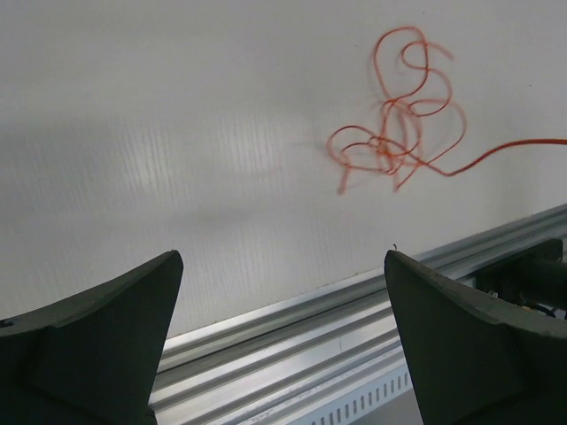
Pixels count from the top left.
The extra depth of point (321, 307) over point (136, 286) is 23.8 centimeters.
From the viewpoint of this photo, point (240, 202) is 29.1 centimeters away.
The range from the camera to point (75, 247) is 24.7 centimeters.
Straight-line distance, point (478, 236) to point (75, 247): 44.2 centimeters.
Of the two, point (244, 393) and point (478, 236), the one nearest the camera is point (244, 393).
